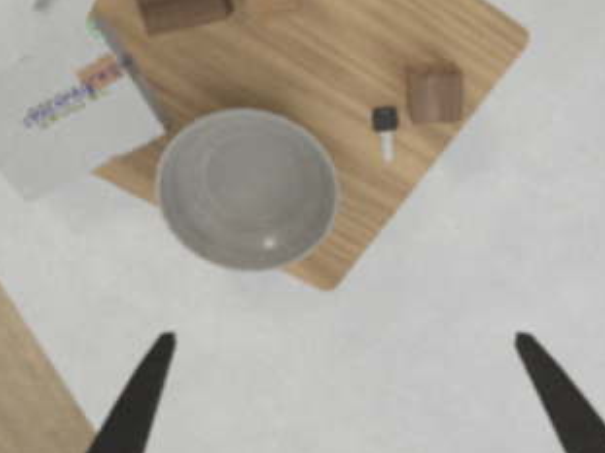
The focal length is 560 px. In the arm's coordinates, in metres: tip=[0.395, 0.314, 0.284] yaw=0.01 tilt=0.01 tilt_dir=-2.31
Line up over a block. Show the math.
Block: at (434, 92)
Where the gripper would land: (322, 58)
Offset right in the image: about 0.077 m
Offset up in the image: about -0.015 m
Image right, in the arm's axes = (cos(yaw), sin(yaw)) = (cos(0.01), sin(0.01)) = (1.000, 0.010)
Image up, in the arm's axes = (-sin(yaw), cos(yaw)) = (-0.010, 1.000)
Move = offset right * image right + offset up * image up = 0.077 * (1.000, 0.010) + (-0.015) * (-0.010, 1.000) = (0.077, -0.014) m
Target = tip + move = (0.395, 0.314) + (0.077, -0.014) = (0.472, 0.300) m
Distance to move = sqrt(0.077^2 + (-0.014)^2) = 0.078 m
Lined up to begin with (within 0.02 m)? 0.078 >= 0.02, so no
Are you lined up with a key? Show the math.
Key: at (386, 127)
Where the gripper would land: (322, 58)
Offset right in the image: about 0.049 m
Offset up in the image: about -0.052 m
Image right, in the arm's axes = (cos(yaw), sin(yaw)) = (cos(0.01), sin(0.01)) = (1.000, 0.010)
Image up, in the arm's axes = (-sin(yaw), cos(yaw)) = (-0.010, 1.000)
Move = offset right * image right + offset up * image up = 0.049 * (1.000, 0.010) + (-0.052) * (-0.010, 1.000) = (0.050, -0.052) m
Target = tip + move = (0.395, 0.314) + (0.050, -0.052) = (0.445, 0.262) m
Distance to move = sqrt(0.050^2 + (-0.052)^2) = 0.072 m
Lined up (within 0.02 m)? 0.072 >= 0.02, so no
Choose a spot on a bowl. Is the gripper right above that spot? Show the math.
Bowl: at (248, 191)
Where the gripper would land: (322, 58)
Offset right in the image: about -0.059 m
Offset up in the image: about -0.108 m
Image right, in the arm's axes = (cos(yaw), sin(yaw)) = (cos(0.01), sin(0.01)) = (1.000, 0.010)
Image up, in the arm's axes = (-sin(yaw), cos(yaw)) = (-0.010, 1.000)
Move = offset right * image right + offset up * image up = -0.059 * (1.000, 0.010) + (-0.108) * (-0.010, 1.000) = (-0.058, -0.109) m
Target = tip + move = (0.395, 0.314) + (-0.058, -0.109) = (0.337, 0.205) m
Distance to move = sqrt((-0.058)^2 + (-0.109)^2) = 0.123 m
Lined up (within 0.02 m)? 0.123 >= 0.02, so no
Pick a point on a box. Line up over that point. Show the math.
Box: at (63, 109)
Where the gripper would land: (322, 58)
Offset right in the image: about -0.186 m
Offset up in the image: about -0.032 m
Image right, in the arm's axes = (cos(yaw), sin(yaw)) = (cos(0.01), sin(0.01)) = (1.000, 0.010)
Image up, in the arm's axes = (-sin(yaw), cos(yaw)) = (-0.010, 1.000)
Move = offset right * image right + offset up * image up = -0.186 * (1.000, 0.010) + (-0.032) * (-0.010, 1.000) = (-0.186, -0.034) m
Target = tip + move = (0.395, 0.314) + (-0.186, -0.034) = (0.209, 0.280) m
Distance to move = sqrt((-0.186)^2 + (-0.034)^2) = 0.189 m
Lined up to begin with (within 0.02 m)? 0.189 >= 0.02, so no
